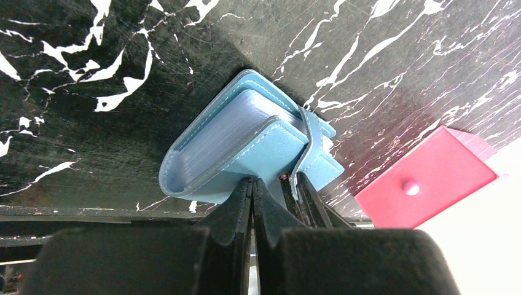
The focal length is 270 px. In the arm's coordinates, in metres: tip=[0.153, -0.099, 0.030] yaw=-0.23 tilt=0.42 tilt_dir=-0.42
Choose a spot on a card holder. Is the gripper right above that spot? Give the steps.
Card holder: at (276, 152)
Where the gripper would land: (234, 146)
Offset right in the picture ≈ 0.013 m
Offset up in the picture ≈ 0.022 m, after correcting for the viewing angle (in raw pixels, the point is below the landing spot)
Picture right, in the arm's axes = (cos(yaw), sin(yaw)) = (cos(-0.23), sin(-0.23)) = (0.974, -0.228)
Picture up, in the arm's axes = (-sin(yaw), cos(yaw)) = (0.228, 0.974)
Move = offset right × picture right + offset up × picture up = 0.013 × (0.974, -0.228) + 0.022 × (0.228, 0.974) = (0.018, 0.018) m
Target = tip + move = (0.153, -0.099) + (0.018, 0.018) = (0.171, -0.081) m
Distance to move = √(0.018² + 0.018²) = 0.025 m
Lined up (within 0.02 m)? 0.025 ≥ 0.02, so no
